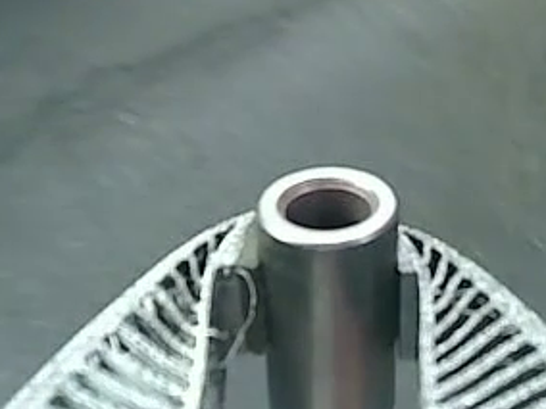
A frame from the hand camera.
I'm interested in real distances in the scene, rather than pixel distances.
the point at x=304, y=346–the point at x=470, y=294 distance: 0.025 metres.
the point at x=118, y=177 distance to camera: 0.272 metres.
the point at x=77, y=66 depth value: 0.296 metres.
